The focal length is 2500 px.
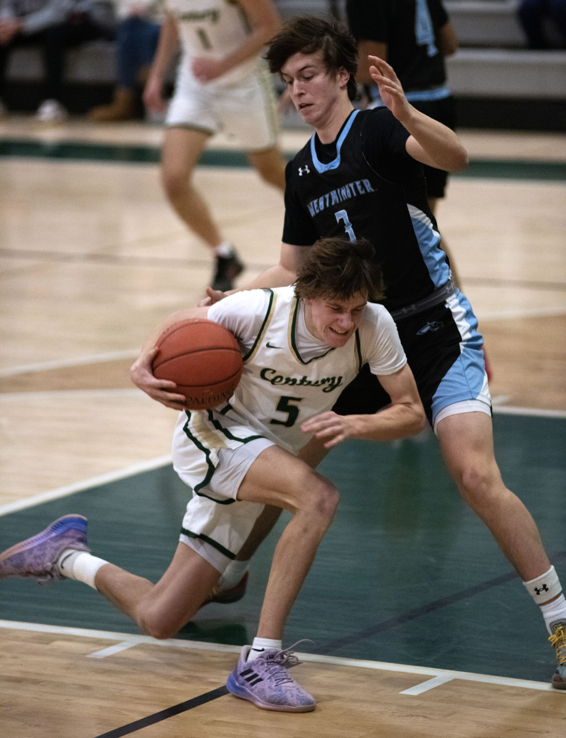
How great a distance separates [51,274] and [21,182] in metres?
7.17

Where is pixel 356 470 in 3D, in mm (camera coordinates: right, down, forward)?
(299, 412, 10203)

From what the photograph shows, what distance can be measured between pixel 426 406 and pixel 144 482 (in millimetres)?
2854

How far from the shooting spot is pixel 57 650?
706 cm

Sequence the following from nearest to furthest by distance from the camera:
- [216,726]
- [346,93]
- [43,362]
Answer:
[216,726]
[346,93]
[43,362]

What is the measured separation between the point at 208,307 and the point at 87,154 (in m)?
20.6

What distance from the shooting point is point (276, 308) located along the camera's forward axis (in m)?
6.77

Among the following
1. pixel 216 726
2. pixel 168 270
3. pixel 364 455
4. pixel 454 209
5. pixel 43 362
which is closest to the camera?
pixel 216 726

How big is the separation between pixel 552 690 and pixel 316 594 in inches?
59.2

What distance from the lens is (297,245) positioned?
7.64m

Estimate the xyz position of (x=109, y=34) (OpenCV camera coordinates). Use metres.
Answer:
(-2.30, -4.44, 33.16)

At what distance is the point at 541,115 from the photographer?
2889 centimetres

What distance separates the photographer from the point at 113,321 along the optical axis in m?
14.7

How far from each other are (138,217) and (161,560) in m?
12.9

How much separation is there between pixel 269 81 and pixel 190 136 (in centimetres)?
73

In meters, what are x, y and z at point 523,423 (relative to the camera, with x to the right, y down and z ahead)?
(1.07, 0.24, 11.12)

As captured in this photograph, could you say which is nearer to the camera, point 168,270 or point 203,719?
point 203,719

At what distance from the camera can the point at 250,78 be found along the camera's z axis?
14805mm

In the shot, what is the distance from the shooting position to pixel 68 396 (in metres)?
12.1

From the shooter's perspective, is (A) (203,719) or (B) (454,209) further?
(B) (454,209)

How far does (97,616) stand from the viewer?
7621 millimetres

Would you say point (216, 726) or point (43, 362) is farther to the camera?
point (43, 362)

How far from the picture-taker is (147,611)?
6984 mm
